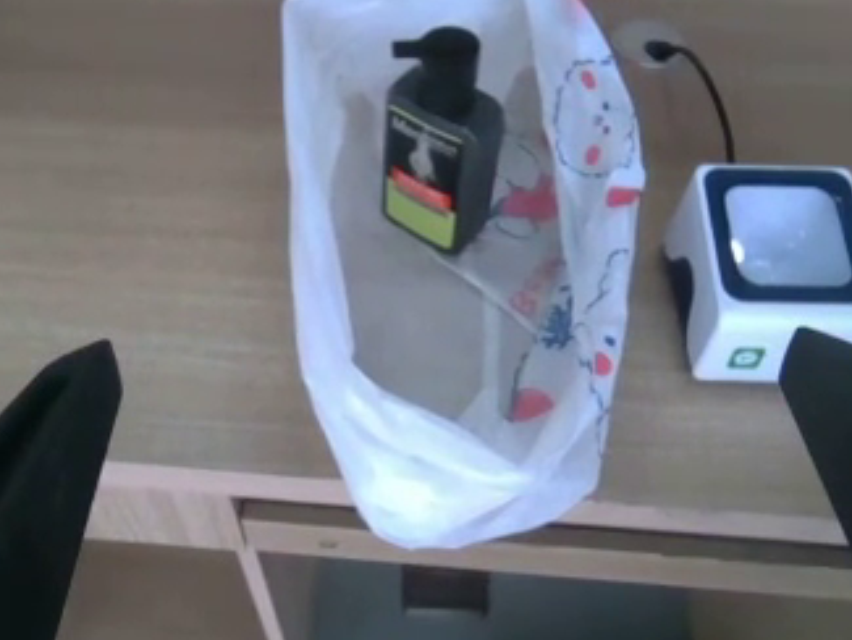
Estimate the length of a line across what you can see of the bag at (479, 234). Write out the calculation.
Real span ≈ 17.1 cm
Edge pixels: (293, 243), (633, 227)
Span in pixels = sqrt((633 - 293)^2 + (243 - 227)^2) = 340 px
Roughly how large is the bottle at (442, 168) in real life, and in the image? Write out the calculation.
Real span ≈ 12.7 cm
Edge pixels: (440, 250), (448, 27)
Span in pixels = sqrt((448 - 440)^2 + (250 - 27)^2) = 223 px
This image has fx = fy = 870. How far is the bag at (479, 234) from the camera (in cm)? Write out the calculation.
Distance from the camera = focal length * real span / span in pixels = 870 * 17.1 / 340 = 43.8 cm
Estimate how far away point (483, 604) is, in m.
1.087
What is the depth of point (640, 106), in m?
0.603
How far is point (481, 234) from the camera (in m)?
0.527
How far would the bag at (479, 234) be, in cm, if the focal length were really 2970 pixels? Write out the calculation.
Distance from the camera = focal length * real span / span in pixels = 2970 * 17.1 / 340 = 149.4 cm
